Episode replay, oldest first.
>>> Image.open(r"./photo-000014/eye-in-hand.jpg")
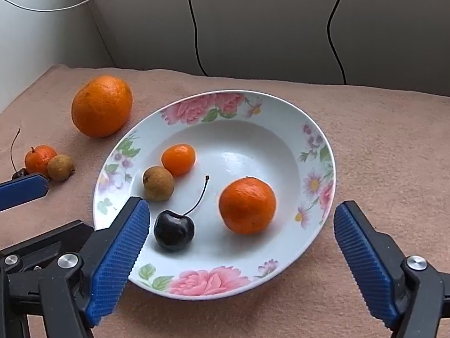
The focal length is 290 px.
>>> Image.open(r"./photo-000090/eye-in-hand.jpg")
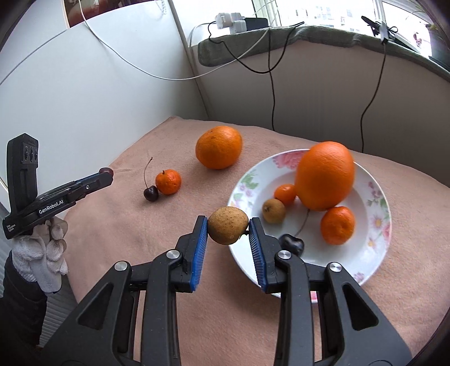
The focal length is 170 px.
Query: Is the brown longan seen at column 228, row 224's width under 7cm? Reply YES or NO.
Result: YES
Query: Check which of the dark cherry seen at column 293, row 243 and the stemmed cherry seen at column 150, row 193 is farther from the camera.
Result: the stemmed cherry
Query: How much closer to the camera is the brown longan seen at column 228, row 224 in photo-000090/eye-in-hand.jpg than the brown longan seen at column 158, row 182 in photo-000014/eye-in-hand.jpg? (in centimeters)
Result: 9.8cm
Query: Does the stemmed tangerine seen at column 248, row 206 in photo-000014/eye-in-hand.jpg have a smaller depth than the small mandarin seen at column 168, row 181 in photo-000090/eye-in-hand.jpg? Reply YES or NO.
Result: YES
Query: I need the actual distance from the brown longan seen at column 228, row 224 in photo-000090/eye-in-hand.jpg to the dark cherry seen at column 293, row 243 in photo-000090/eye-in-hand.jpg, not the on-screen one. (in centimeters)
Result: 6.9cm
